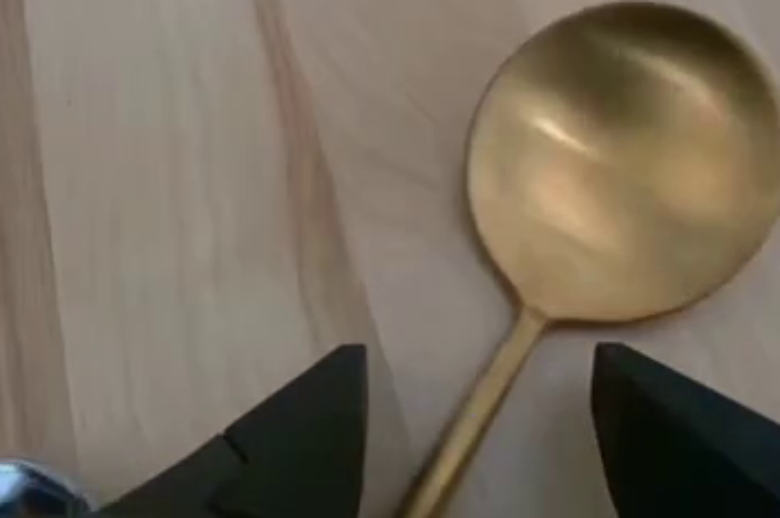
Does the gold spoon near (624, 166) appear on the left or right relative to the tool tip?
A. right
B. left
A
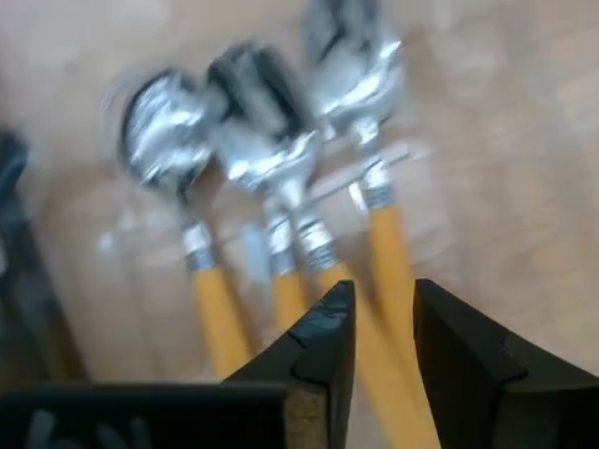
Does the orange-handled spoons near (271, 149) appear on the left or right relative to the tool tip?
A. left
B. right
A
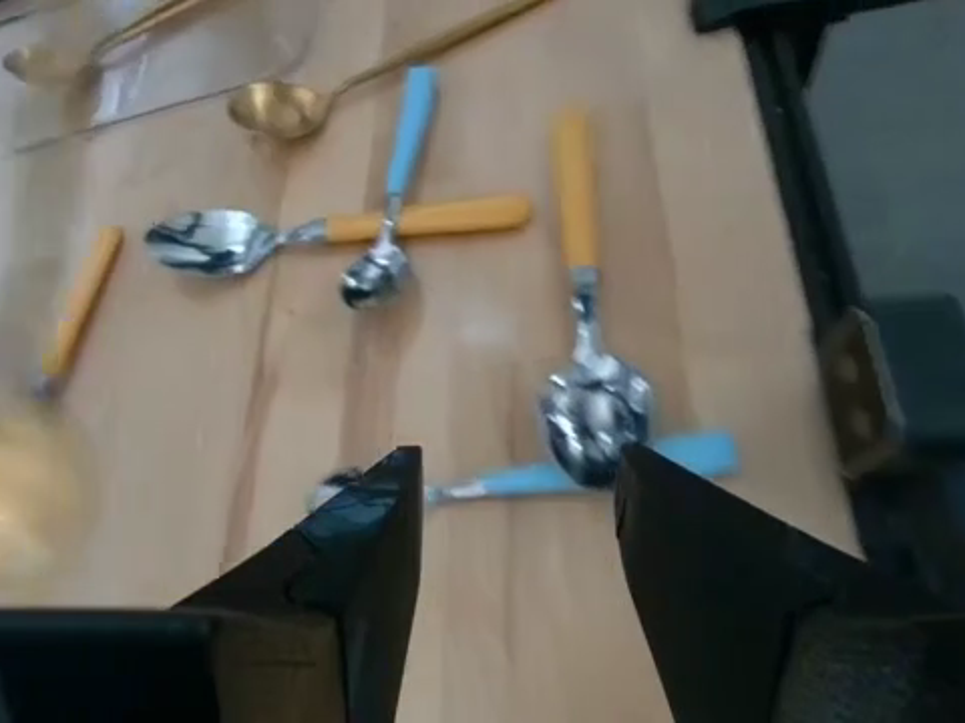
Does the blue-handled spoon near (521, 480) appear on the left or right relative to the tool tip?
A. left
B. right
B
